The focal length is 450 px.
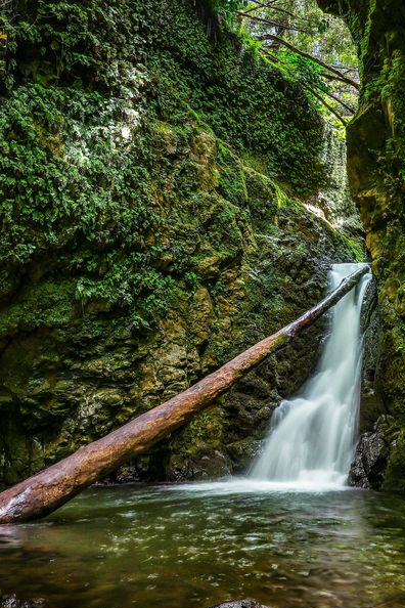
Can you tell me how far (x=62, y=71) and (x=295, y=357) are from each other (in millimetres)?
7298

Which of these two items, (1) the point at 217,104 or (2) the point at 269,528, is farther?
(1) the point at 217,104

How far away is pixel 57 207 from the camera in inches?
273

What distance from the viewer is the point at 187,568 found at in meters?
3.80

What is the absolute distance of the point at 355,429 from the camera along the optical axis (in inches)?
310

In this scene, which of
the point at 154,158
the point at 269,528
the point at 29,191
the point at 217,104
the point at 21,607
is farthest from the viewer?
the point at 217,104

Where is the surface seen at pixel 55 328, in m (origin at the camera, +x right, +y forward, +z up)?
(-2.37, 7.42, -0.34)

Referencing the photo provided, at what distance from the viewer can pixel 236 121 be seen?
11.3m

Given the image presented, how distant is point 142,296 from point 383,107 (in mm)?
5193

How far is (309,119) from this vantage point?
1288 cm

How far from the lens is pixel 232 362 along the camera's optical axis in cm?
655

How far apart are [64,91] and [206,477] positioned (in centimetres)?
723

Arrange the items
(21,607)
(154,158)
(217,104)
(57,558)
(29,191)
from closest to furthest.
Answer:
(21,607) → (57,558) → (29,191) → (154,158) → (217,104)

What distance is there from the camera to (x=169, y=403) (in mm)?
5935

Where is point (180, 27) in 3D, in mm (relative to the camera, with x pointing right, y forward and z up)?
(-533, 9766, 6603)

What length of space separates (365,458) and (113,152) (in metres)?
6.49

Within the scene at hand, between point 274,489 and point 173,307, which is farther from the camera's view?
point 173,307

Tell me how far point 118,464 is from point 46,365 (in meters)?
2.71

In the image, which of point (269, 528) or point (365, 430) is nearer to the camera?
point (269, 528)

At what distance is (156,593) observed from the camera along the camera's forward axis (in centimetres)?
333

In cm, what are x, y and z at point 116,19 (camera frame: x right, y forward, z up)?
(-176, 828, 575)

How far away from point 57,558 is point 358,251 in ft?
37.8

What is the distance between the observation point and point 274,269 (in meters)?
10.3
